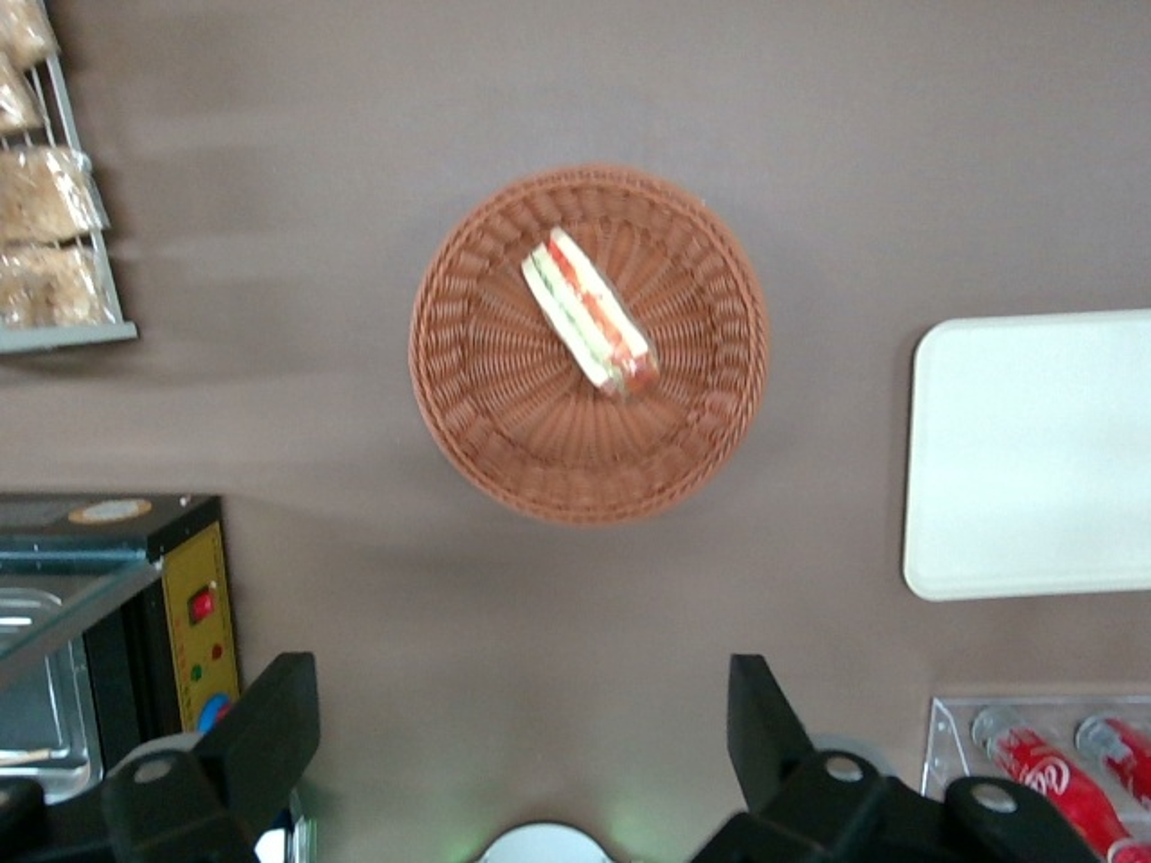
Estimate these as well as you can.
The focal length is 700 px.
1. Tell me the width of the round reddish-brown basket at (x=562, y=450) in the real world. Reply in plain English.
Maybe 29.0 cm.
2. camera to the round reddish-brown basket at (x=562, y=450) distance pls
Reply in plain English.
Depth: 63.1 cm.
